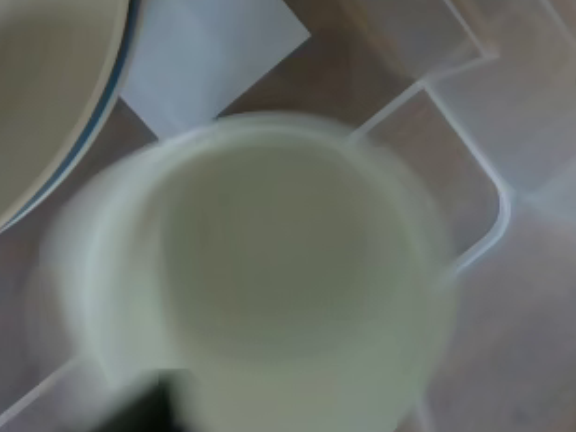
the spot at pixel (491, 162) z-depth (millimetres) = 249
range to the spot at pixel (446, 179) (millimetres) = 250
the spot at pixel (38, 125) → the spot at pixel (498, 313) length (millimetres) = 196
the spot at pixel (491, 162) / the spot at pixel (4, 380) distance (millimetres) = 222
